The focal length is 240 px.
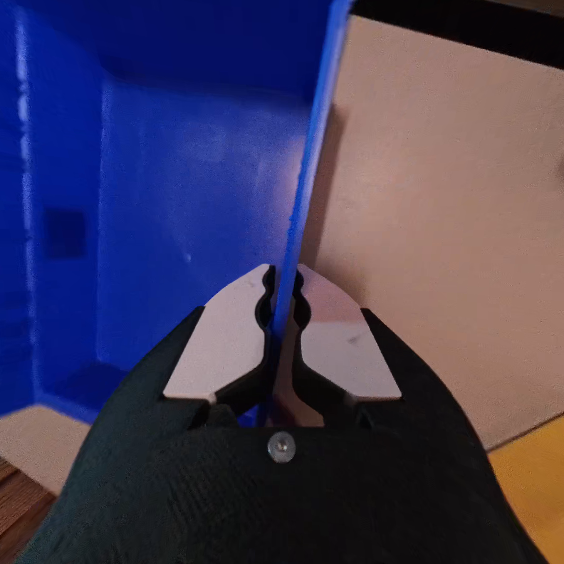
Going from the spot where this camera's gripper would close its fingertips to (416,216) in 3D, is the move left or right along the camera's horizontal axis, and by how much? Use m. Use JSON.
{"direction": "right", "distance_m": 0.091}

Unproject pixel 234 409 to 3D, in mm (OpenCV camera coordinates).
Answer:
(-14, 38, 70)

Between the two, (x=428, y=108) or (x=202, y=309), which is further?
(x=428, y=108)

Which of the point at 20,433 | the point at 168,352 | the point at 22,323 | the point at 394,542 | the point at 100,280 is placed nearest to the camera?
the point at 394,542

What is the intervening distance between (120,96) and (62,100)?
0.039 meters

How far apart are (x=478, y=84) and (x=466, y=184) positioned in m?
0.056

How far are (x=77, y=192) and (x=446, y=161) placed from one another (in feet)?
0.891

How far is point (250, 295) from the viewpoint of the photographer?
0.333 feet

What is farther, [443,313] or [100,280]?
[100,280]

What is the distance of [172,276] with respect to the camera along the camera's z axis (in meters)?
0.206

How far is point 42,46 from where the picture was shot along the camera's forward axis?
150mm

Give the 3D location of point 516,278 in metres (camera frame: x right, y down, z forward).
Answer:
(0.152, -0.002, 0.153)

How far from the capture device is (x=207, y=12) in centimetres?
11.5

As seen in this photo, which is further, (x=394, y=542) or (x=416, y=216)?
(x=416, y=216)

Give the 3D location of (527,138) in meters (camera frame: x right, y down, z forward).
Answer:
(0.144, -0.084, 0.139)

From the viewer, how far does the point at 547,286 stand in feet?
0.492

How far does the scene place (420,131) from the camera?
0.495ft

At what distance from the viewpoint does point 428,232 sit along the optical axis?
0.161 metres

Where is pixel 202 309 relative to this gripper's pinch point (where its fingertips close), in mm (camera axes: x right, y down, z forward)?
(-32, 19, -51)

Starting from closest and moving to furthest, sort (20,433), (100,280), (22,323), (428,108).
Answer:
1. (428,108)
2. (22,323)
3. (100,280)
4. (20,433)

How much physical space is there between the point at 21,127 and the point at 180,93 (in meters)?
0.104

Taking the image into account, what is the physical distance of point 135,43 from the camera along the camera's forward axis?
14.9 centimetres

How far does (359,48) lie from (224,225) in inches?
5.71

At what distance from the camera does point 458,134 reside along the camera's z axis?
0.146m

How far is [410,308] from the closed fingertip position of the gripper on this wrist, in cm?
10.2

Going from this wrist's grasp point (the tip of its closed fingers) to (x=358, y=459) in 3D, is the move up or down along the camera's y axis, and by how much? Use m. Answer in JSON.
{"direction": "down", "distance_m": 0.044}
